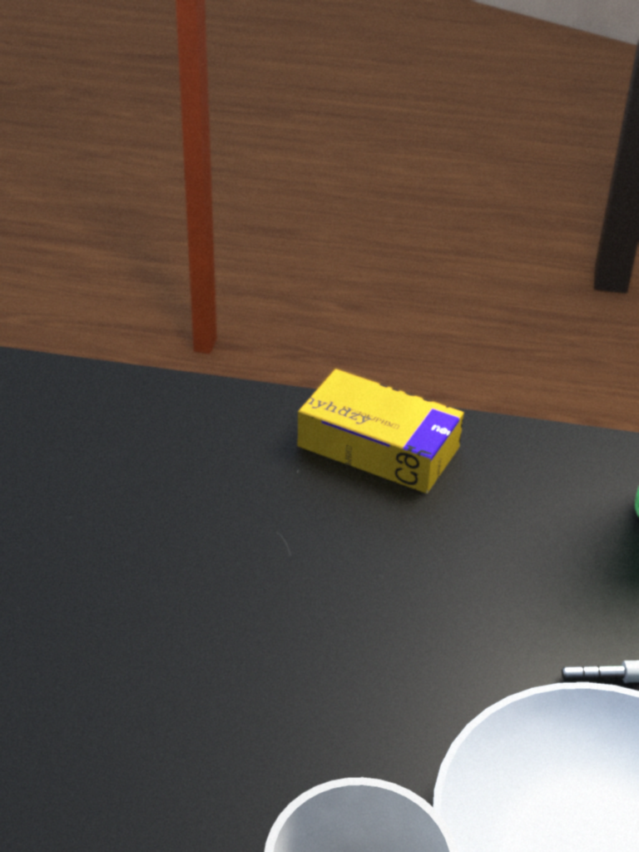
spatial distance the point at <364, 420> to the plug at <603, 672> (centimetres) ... 20
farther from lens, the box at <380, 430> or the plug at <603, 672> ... box
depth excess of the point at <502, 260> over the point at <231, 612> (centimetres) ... 199
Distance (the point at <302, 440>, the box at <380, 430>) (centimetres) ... 5
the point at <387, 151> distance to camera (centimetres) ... 299
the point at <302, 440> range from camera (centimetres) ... 73
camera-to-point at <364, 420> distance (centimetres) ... 71
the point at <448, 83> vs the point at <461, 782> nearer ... point at <461, 782>
